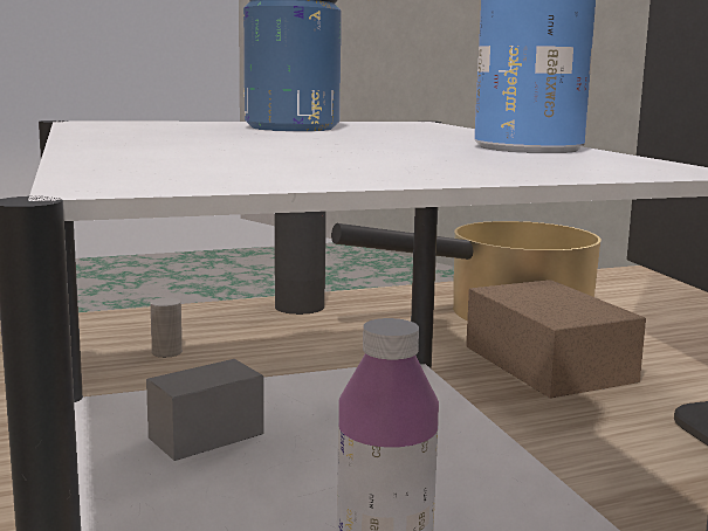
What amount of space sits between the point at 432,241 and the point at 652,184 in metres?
0.401

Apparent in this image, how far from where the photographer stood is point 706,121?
2.363 ft

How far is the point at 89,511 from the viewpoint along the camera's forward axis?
51.0 cm

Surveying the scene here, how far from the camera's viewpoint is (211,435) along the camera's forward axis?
0.589 m

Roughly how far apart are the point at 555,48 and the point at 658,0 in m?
0.411

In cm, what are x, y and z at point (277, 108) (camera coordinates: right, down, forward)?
(-5.4, -11.2, 56.7)

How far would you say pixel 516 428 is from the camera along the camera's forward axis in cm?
65.1

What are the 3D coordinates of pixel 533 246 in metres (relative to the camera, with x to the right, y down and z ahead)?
(0.230, -0.025, 1.025)

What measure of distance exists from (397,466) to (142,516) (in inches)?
7.19

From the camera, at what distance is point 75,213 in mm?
271

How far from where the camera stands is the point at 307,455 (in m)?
0.586

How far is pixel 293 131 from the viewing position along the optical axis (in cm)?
57.5

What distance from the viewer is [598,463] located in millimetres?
595

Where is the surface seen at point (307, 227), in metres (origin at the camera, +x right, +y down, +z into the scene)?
(-0.053, -0.044, 0.916)

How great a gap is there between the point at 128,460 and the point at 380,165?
31.8 cm

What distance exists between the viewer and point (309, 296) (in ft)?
3.076

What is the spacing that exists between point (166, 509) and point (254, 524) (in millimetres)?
59
